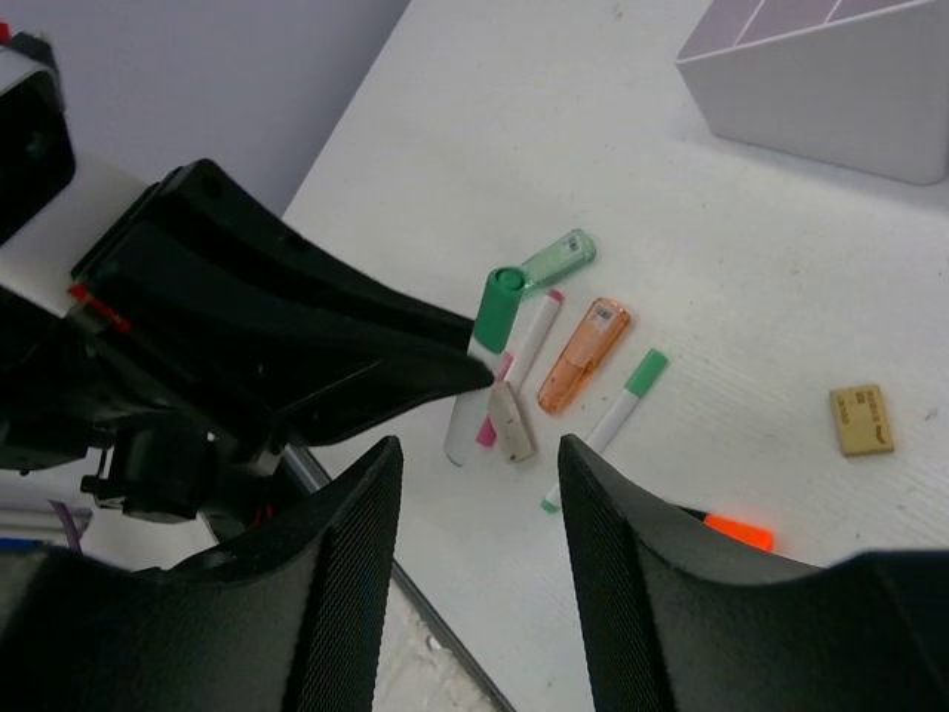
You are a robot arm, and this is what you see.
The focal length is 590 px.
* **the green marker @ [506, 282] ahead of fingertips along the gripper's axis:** 5.3 cm
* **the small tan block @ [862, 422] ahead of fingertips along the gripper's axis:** 7.7 cm
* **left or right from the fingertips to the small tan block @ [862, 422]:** Right
